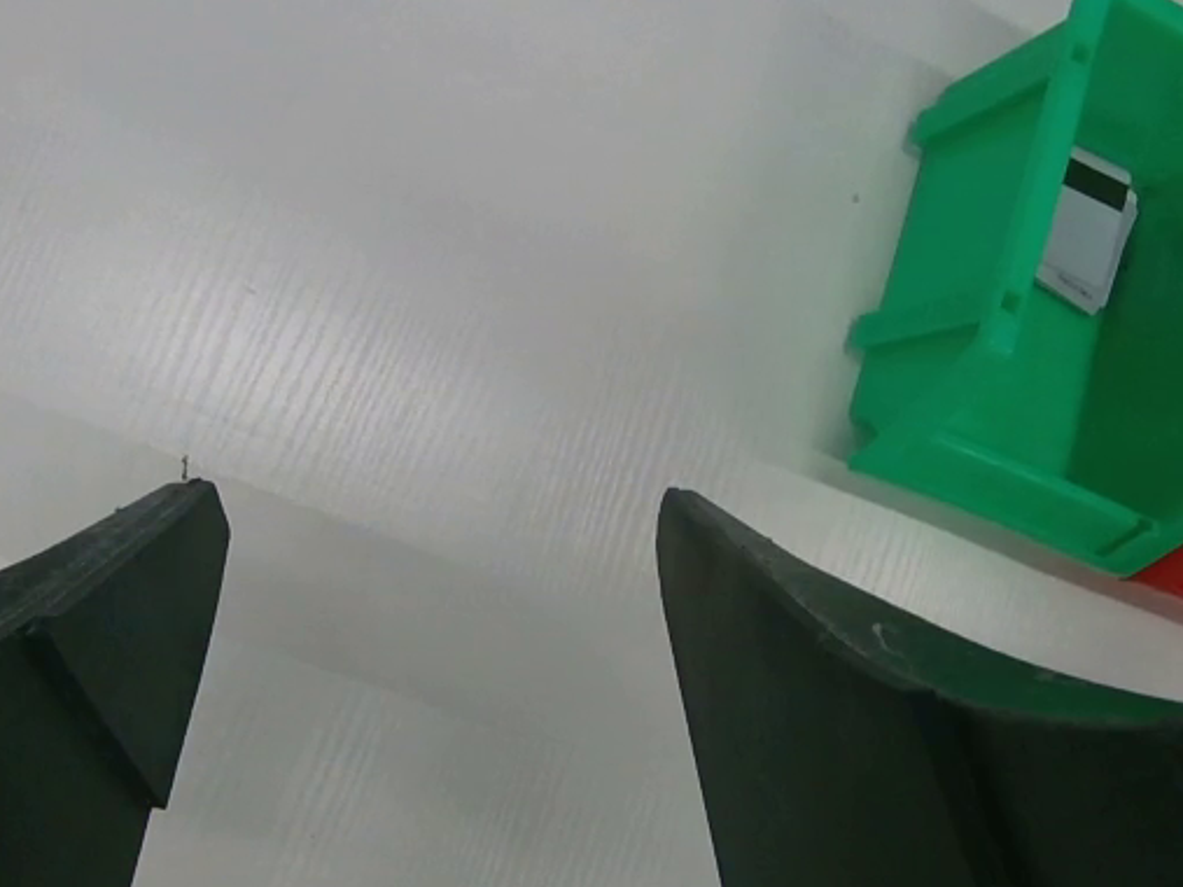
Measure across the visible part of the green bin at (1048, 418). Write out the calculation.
Real size ≈ 17.4 cm
Edges: (1025, 43), (1025, 533)
Apparent size = 533 - 43 = 490 px
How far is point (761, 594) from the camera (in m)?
0.095
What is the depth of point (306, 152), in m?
0.319
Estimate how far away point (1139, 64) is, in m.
0.326
